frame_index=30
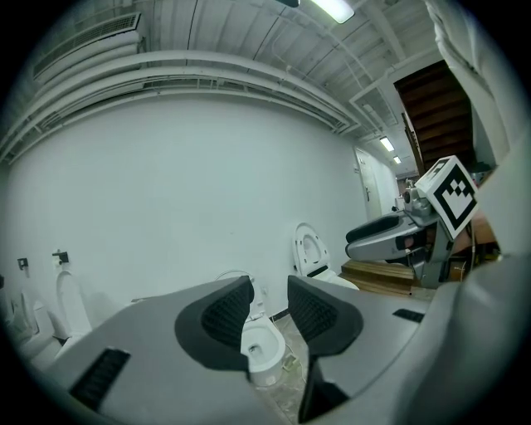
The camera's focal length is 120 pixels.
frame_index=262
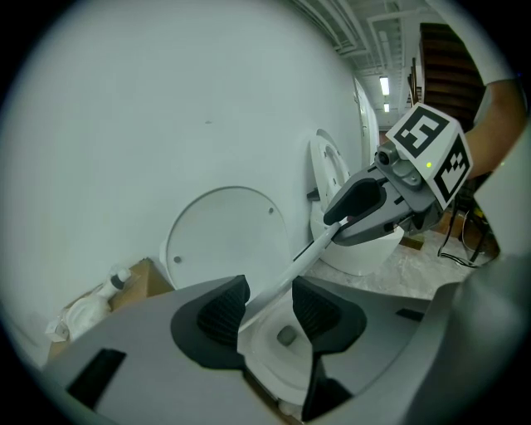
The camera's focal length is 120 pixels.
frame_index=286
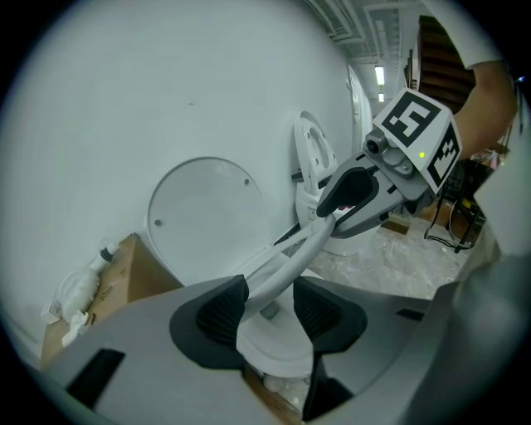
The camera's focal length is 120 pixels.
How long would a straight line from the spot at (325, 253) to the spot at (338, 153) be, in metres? 1.454m
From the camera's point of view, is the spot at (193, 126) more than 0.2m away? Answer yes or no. yes
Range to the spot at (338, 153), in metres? 1.558m
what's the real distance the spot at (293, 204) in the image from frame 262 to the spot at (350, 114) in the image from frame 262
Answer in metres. 1.824m
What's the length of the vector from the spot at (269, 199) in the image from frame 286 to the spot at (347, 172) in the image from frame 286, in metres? 0.662m
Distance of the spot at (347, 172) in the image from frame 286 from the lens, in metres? 0.164m
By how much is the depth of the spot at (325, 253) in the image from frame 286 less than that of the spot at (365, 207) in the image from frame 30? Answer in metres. 1.411m
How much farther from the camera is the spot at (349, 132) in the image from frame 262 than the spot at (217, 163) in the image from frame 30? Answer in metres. 0.348m
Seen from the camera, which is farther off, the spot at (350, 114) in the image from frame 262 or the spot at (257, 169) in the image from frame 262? the spot at (350, 114) in the image from frame 262
